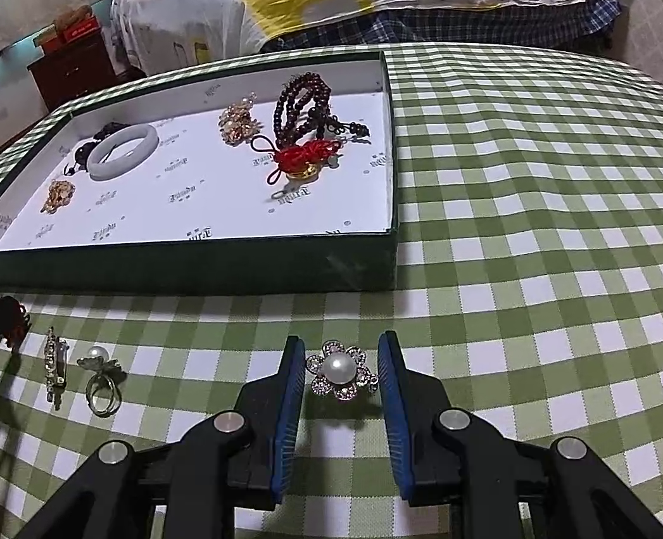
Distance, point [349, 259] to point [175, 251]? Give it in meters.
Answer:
0.073 m
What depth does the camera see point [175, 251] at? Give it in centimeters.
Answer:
15.3 cm
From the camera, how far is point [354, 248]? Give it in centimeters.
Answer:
14.5 cm
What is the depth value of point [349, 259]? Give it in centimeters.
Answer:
14.9 cm
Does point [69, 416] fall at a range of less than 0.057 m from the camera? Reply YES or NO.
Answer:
NO
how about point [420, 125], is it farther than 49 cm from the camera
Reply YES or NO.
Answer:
NO
